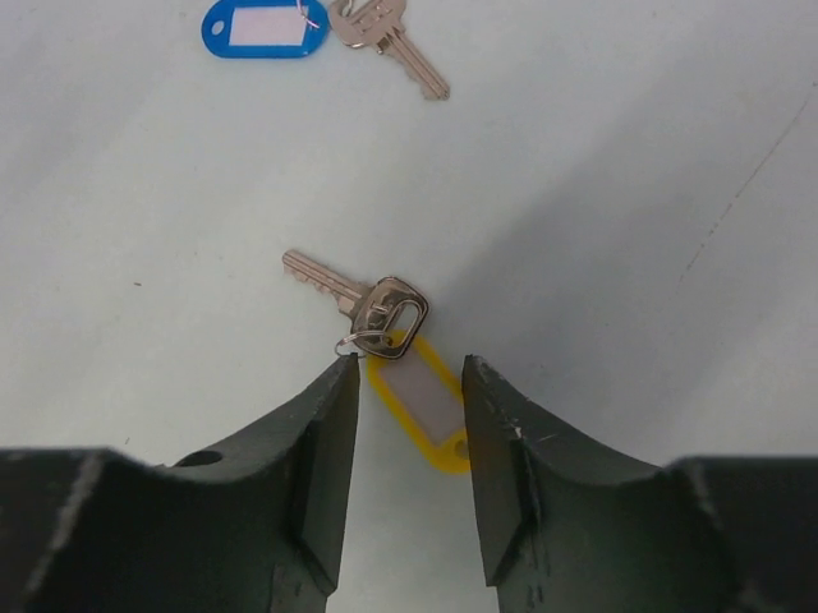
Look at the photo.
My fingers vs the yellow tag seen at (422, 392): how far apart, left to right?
0.4 cm right
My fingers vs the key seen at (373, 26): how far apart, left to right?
1.3 cm left
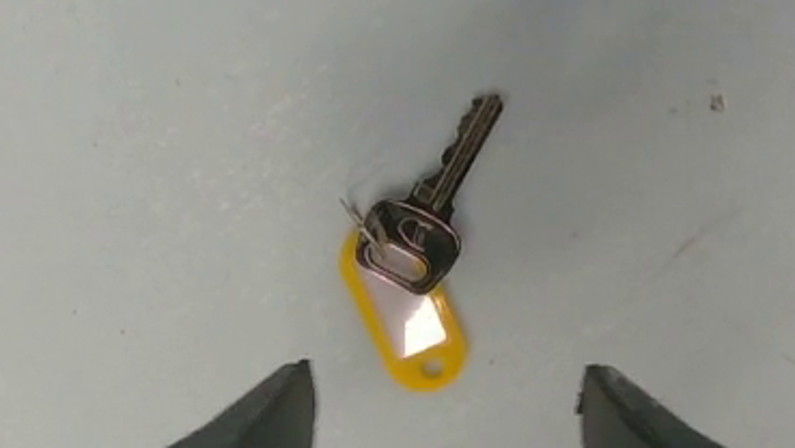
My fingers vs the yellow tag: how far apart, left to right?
0.8 cm left
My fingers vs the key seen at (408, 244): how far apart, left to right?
1.0 cm left
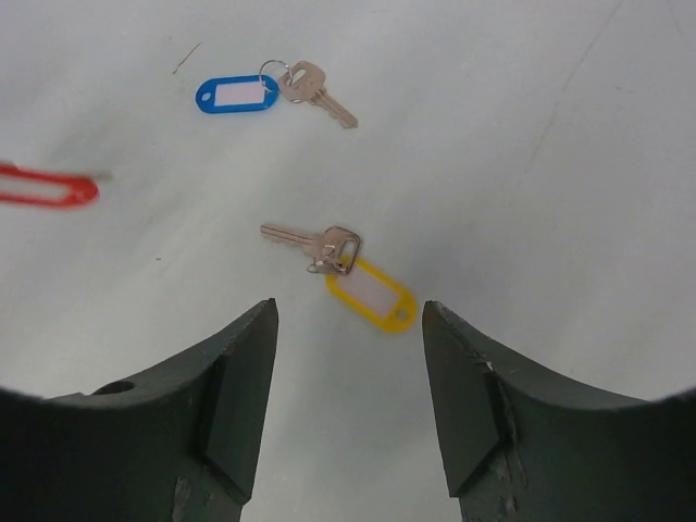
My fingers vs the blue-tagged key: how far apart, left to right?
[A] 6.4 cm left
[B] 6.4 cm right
[A] 6.4 cm left
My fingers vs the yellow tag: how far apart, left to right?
1.6 cm right
